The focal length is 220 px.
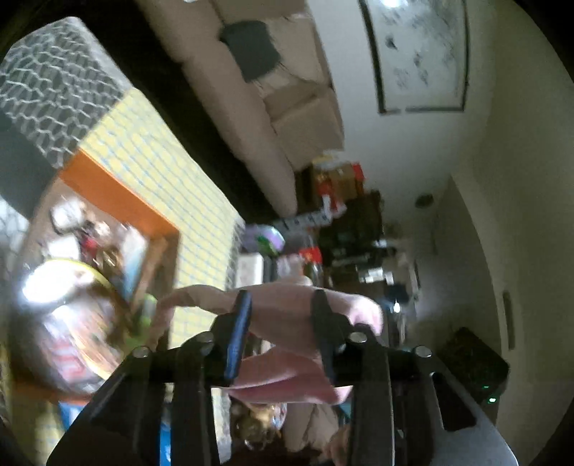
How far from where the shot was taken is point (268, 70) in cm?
100.7

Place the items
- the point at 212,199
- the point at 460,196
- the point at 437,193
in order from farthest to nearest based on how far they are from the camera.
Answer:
the point at 437,193, the point at 460,196, the point at 212,199

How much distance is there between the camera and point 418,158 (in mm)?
2044

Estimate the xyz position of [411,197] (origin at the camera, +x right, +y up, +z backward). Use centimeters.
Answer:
(177.7, 57.1, -265.0)

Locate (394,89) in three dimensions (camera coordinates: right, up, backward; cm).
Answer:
(94.0, 125.4, -137.7)

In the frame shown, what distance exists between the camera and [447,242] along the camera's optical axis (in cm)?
275.0

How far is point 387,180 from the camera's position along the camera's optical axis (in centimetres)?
239.1

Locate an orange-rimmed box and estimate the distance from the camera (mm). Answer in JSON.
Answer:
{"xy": [118, 201], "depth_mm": 270}

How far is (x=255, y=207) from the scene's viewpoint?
59.46 inches

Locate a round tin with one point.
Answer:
(65, 315)

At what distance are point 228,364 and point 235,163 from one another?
3.844ft

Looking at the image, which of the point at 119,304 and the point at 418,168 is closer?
the point at 119,304

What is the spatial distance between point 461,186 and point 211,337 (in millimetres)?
3059

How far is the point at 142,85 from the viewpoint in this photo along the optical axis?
655 mm

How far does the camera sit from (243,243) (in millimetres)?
781

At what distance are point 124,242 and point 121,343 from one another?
6.70 inches

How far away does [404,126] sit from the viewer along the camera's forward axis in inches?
67.00

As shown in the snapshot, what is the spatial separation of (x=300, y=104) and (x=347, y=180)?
1.021m

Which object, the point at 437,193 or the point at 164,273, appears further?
the point at 437,193
